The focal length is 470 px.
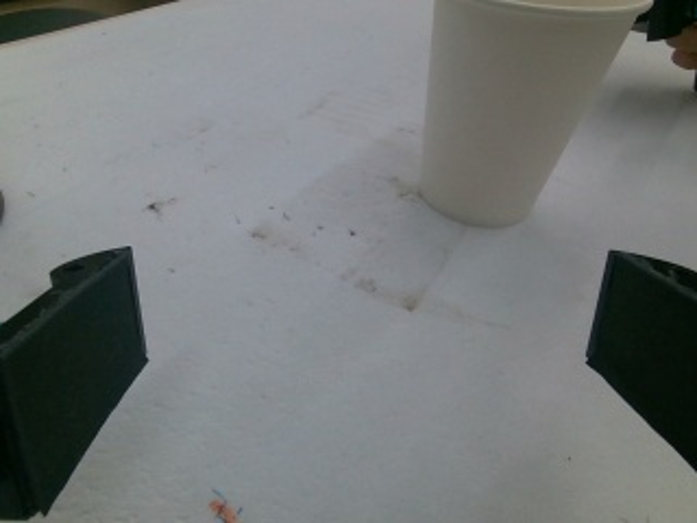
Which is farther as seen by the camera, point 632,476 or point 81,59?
point 81,59

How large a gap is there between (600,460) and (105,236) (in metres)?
0.188

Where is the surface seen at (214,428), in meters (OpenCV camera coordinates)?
(-0.038, 0.047, 0.130)

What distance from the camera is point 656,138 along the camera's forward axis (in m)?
0.301

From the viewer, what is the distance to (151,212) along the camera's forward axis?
0.658 ft

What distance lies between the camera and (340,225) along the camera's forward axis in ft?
0.673

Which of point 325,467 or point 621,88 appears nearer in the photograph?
point 325,467

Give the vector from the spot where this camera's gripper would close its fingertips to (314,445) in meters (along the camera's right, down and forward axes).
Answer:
(-0.013, 0.043, 0.016)

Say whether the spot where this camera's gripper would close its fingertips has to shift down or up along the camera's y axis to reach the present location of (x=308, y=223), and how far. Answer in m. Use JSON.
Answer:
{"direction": "up", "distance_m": 0.024}

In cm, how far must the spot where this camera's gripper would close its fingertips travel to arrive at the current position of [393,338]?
5.2

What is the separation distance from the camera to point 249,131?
10.37 inches

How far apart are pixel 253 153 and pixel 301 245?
0.079 meters

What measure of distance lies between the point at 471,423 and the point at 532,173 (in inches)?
4.20

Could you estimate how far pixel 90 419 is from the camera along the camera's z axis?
0.076 m

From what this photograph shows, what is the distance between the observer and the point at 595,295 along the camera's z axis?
18.6cm

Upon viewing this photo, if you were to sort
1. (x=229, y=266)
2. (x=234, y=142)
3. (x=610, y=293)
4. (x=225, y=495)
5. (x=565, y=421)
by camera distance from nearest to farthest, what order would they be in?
(x=610, y=293), (x=225, y=495), (x=565, y=421), (x=229, y=266), (x=234, y=142)

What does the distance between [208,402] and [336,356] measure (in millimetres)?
42

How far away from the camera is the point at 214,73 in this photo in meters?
0.325

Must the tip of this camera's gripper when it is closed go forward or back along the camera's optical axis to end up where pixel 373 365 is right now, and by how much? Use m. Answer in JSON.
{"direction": "forward", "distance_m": 0.038}

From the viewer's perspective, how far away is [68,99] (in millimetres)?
277

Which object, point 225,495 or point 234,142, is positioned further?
point 234,142

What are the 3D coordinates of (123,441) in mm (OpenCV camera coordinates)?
(-61, 49, 125)

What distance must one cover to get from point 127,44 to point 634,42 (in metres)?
0.456

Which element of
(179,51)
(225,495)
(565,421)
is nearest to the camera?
(225,495)

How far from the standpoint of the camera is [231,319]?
0.161 metres

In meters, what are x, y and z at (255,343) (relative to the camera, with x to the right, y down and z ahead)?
(-0.031, 0.027, 0.154)
